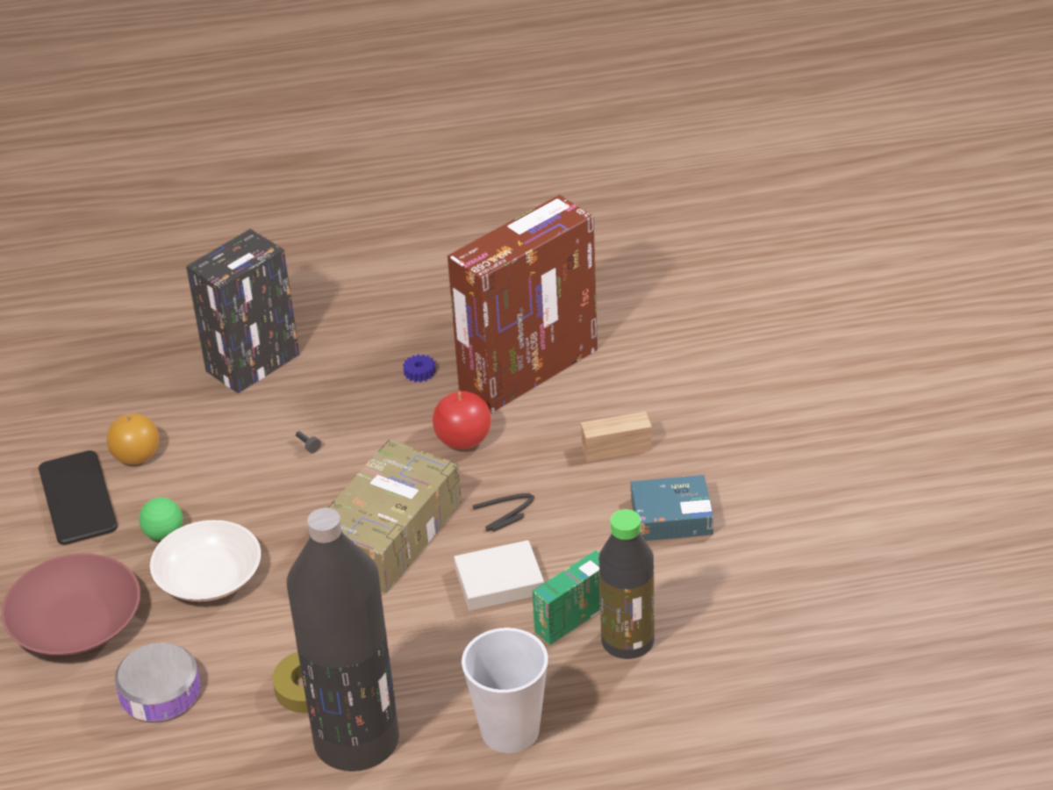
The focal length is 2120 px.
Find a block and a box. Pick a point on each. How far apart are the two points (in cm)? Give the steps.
Block: pixel (616, 436), depth ≈ 244.9 cm
Box: pixel (497, 575), depth ≈ 230.3 cm
Offset across the image ≈ 20.0 cm
Depth offset = 244.9 − 230.3 = 14.6 cm
Distance = √(offset across the image² + depth offset²) = √(20.0² + 14.6²) = 24.8 cm
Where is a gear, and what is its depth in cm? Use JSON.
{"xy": [419, 368], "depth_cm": 258.6}
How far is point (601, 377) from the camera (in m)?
2.577
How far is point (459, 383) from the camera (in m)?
2.562
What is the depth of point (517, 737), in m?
2.124
